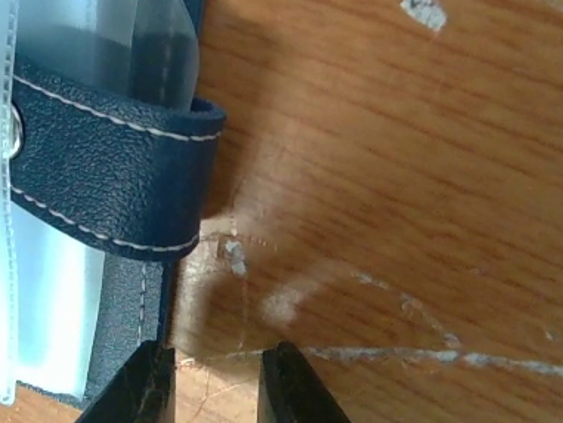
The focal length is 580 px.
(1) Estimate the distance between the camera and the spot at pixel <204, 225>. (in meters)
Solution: 0.095
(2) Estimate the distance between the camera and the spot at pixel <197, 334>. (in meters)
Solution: 0.102
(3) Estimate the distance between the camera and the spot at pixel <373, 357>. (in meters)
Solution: 0.094
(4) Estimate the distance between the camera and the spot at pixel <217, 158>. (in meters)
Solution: 0.091
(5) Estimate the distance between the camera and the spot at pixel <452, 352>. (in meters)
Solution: 0.090
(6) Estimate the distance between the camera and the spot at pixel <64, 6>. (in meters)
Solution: 0.075
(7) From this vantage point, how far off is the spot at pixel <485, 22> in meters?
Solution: 0.074
